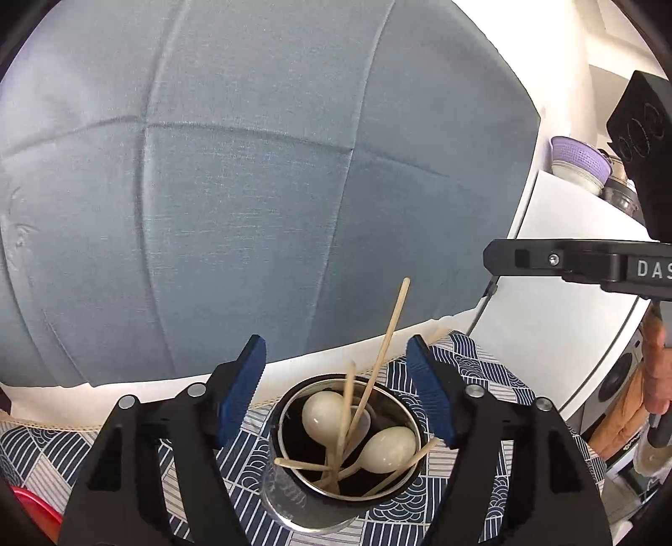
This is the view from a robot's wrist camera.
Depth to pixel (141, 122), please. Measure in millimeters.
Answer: 136 millimeters or so.
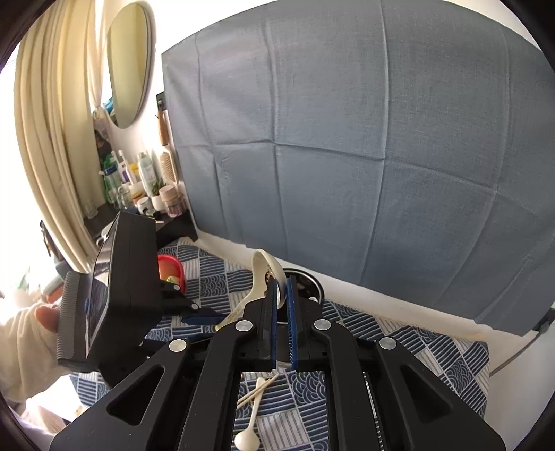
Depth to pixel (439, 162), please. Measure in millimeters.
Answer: 246 millimeters or so.
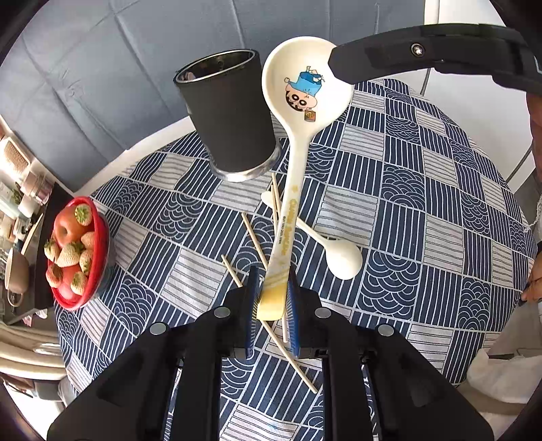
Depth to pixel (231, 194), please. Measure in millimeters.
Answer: 289 millimeters or so.
